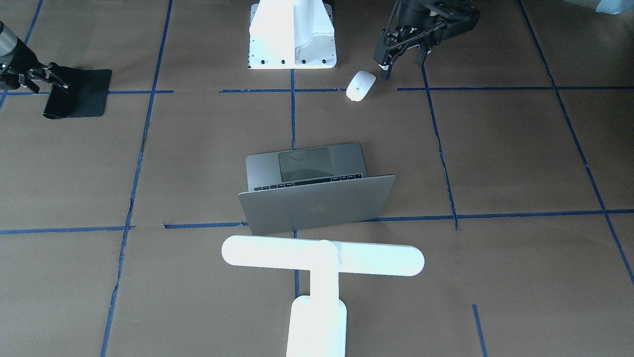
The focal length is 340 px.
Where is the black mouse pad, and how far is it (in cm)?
(76, 93), 95.4 cm
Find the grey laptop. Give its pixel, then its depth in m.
(296, 190), 0.652 m
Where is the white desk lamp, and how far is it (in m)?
(317, 325), 0.423 m
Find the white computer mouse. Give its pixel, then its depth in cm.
(360, 84), 98.6 cm
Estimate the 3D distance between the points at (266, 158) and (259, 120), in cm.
13.3
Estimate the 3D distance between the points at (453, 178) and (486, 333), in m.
0.374
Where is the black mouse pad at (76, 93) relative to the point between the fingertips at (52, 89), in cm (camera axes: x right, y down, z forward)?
4.7, 0.3, 2.4
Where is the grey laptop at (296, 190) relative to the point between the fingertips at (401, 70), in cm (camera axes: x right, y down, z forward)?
-21.3, 24.5, -5.0
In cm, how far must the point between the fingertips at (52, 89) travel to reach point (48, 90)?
3.4
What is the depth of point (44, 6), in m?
1.086
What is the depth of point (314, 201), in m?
0.698
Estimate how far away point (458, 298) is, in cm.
77.8
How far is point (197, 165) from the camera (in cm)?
88.4
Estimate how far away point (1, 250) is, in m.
0.780
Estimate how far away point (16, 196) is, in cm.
82.9
